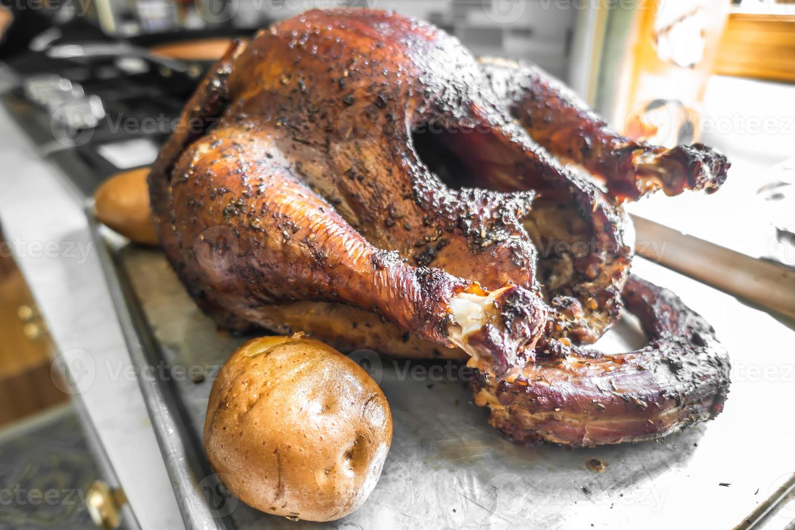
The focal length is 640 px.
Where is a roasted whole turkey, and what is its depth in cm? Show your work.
Position in the image: (435, 224)
Opposite edges: (189, 105), (725, 359)
Size in pixels = sqrt((725 - 189)**2 + (359 - 105)**2) = 593 px
Real size ~ 34.0 cm
Distance from the camera = focal length * real size / size in pixels = 640 * 34.0 / 593 = 36.7 cm
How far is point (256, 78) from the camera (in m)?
0.402
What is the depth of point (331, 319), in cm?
36.6
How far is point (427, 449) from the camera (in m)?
0.337
